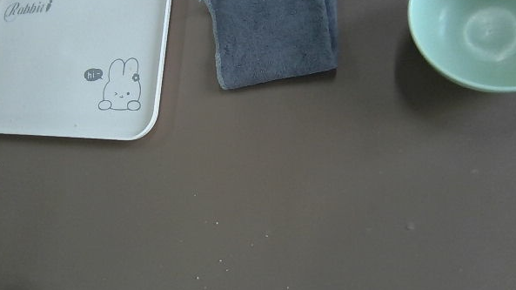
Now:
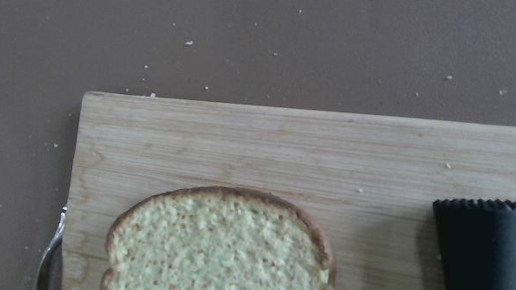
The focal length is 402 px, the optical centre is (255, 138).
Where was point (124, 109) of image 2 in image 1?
out of view
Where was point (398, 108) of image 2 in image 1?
out of view
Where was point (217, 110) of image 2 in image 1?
out of view
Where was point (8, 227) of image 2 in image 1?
out of view
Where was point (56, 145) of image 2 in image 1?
out of view
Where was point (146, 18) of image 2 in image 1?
out of view
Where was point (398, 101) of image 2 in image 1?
out of view
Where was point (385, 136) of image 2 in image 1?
out of view
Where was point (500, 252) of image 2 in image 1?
out of view
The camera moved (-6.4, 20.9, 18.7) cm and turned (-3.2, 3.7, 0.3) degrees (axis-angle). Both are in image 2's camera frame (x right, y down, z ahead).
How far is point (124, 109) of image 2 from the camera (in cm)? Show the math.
In image 1: out of view, so can't triangulate
Depth by eye ≈ 21.1 cm
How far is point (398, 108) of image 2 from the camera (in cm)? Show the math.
In image 1: out of view, so can't triangulate
Depth by eye ≈ 18.8 cm
